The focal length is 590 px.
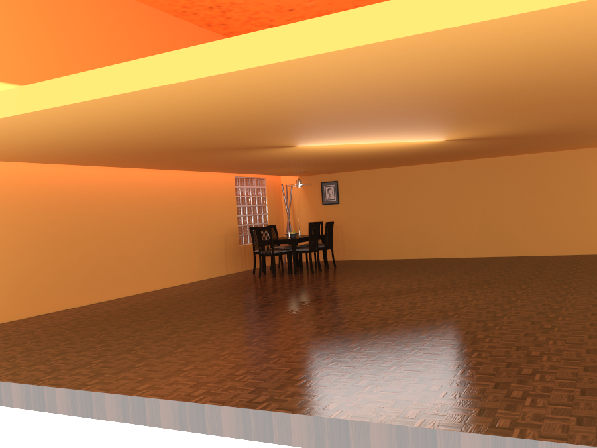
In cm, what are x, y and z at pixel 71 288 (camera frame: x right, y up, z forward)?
(-280, -80, 730)

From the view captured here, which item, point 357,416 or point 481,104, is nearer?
point 357,416

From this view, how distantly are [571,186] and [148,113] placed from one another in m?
7.77

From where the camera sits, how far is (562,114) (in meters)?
5.24

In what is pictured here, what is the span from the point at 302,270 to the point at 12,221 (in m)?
4.84

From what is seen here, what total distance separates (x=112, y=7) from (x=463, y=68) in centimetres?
640

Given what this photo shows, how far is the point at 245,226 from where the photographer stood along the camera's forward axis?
1082cm

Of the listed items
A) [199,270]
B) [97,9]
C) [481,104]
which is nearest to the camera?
[481,104]

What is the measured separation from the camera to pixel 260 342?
4582 millimetres

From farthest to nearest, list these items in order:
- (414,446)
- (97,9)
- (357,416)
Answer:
(97,9), (357,416), (414,446)

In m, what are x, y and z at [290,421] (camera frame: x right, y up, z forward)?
(-0.04, -0.98, 2.90)

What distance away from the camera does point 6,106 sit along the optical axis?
3766 millimetres

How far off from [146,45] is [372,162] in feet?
12.5

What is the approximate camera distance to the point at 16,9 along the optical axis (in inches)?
269

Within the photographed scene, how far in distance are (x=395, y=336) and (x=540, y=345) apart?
1045 mm

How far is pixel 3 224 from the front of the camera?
6.55 meters

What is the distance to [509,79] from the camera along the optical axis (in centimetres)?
356

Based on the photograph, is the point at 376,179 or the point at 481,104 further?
the point at 376,179

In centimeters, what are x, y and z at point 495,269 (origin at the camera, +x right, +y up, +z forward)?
(281, -65, 830)

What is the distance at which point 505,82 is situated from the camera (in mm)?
3653

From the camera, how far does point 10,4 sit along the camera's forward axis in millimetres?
6787

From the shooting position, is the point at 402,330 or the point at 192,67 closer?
the point at 192,67

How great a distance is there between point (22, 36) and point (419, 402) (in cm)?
629
